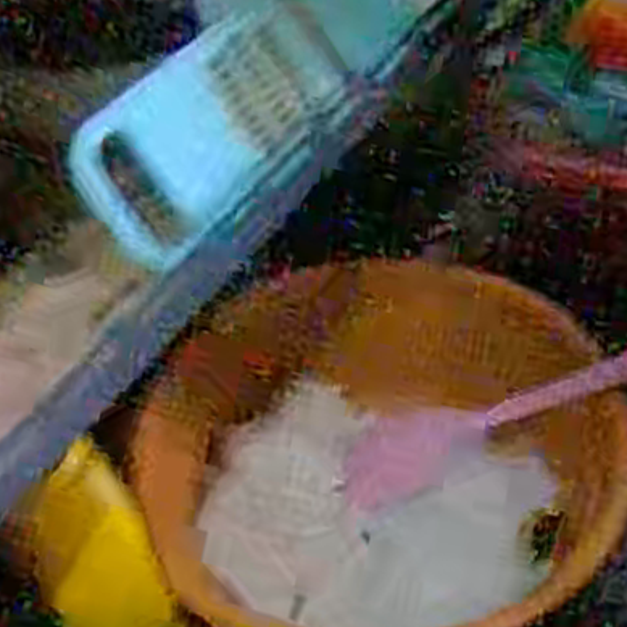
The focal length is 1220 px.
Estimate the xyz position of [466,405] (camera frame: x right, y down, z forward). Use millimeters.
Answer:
(95, 57, 752)

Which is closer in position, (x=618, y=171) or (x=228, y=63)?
(x=228, y=63)

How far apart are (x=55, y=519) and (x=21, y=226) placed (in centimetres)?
14.3

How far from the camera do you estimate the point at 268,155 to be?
0.62 m

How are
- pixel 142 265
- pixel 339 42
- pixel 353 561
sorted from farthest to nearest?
pixel 353 561 → pixel 339 42 → pixel 142 265

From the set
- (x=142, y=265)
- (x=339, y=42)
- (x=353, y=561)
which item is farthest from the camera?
(x=353, y=561)

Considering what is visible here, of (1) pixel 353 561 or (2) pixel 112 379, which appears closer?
(2) pixel 112 379

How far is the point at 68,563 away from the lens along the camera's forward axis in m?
0.60

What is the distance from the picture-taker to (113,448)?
0.62 m

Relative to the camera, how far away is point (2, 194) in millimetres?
556

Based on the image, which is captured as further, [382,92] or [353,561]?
[353,561]

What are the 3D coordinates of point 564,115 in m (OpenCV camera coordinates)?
(0.160, -0.126, 0.773)

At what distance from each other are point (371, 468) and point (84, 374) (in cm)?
22.4

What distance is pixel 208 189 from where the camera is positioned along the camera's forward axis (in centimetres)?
60.1

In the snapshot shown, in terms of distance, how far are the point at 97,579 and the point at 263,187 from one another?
0.706 feet

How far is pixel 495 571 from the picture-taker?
738mm

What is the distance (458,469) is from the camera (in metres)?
0.75

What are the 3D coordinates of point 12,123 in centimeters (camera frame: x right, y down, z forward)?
(-13.4, -8.4, 54.9)

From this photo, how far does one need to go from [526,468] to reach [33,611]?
30.9 cm

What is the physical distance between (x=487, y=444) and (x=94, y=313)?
26.9 cm

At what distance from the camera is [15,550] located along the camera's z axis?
58.5 centimetres

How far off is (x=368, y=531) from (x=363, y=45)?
293 mm

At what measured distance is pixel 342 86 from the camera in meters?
0.64
